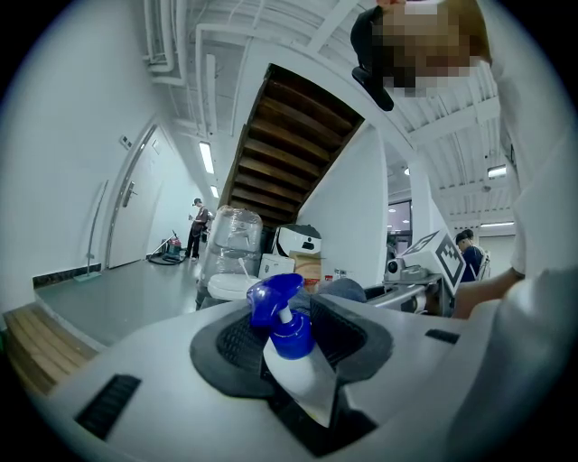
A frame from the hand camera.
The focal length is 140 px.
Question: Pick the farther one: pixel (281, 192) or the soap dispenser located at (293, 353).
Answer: pixel (281, 192)

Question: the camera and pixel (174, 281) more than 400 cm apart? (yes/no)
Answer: no

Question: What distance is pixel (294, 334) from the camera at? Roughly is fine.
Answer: 8 cm

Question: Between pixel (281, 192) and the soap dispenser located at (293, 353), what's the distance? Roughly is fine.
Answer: 224 cm

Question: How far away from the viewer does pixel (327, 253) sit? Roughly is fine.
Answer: 168 cm

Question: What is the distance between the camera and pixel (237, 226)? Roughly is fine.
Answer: 136 cm

